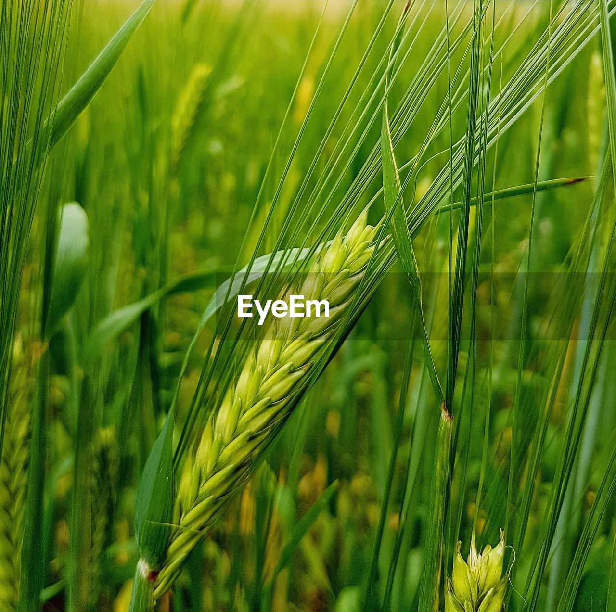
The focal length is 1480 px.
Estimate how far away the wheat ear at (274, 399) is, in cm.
30.0
